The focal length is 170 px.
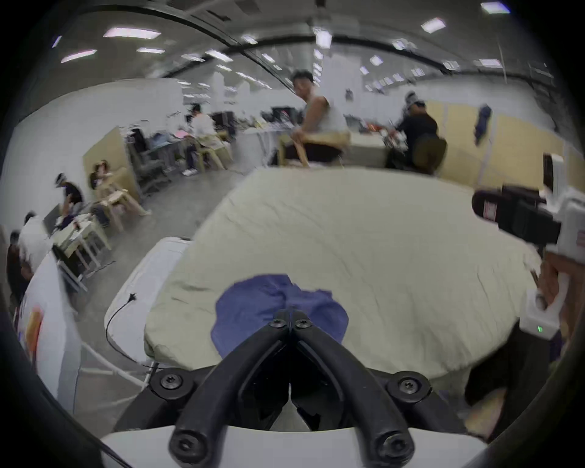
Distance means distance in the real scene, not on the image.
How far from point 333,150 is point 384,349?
1239 mm

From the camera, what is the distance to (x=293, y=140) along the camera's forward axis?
3.687 ft

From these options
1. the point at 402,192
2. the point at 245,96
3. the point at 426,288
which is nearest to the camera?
the point at 426,288

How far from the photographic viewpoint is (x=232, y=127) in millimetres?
5678

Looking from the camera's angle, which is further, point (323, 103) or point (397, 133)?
point (397, 133)

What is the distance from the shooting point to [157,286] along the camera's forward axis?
1.843 feet

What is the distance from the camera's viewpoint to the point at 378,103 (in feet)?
15.60

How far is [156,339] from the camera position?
0.27m

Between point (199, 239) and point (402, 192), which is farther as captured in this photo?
point (402, 192)

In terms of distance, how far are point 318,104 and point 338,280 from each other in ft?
3.54

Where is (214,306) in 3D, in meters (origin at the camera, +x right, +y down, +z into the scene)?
(-0.181, 0.166, 0.354)

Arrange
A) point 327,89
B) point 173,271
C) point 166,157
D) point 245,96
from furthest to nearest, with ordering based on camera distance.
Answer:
point 245,96, point 327,89, point 166,157, point 173,271

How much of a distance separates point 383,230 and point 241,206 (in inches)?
21.90

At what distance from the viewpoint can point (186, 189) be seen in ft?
7.31

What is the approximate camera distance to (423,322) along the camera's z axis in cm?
29.0

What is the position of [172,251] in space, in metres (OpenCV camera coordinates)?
(-0.595, 0.082, 0.727)

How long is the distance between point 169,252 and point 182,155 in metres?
3.36

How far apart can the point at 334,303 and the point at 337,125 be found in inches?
47.05

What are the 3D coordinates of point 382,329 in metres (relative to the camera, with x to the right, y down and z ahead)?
(0.191, 0.199, 0.300)

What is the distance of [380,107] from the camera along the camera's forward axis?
190.46 inches

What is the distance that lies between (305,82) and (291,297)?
1425 mm

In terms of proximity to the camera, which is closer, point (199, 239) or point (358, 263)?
point (358, 263)

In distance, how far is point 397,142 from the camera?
158.1 cm
